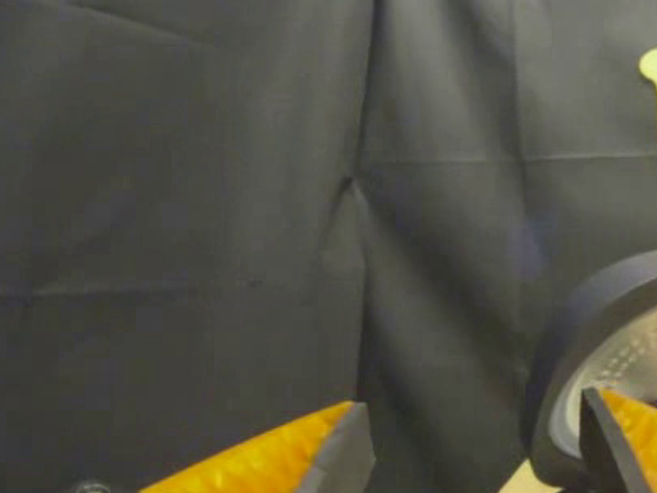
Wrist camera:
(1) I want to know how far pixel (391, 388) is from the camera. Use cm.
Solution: 99.6 centimeters.
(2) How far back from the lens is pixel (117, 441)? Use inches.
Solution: 25.3 inches.
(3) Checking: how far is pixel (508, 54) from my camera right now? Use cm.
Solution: 84.6 centimeters.
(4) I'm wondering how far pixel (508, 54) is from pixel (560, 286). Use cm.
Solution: 49.1 centimeters.
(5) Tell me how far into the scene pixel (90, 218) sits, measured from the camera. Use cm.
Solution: 62.7 centimeters.
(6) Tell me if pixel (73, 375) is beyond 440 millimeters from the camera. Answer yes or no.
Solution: Yes.
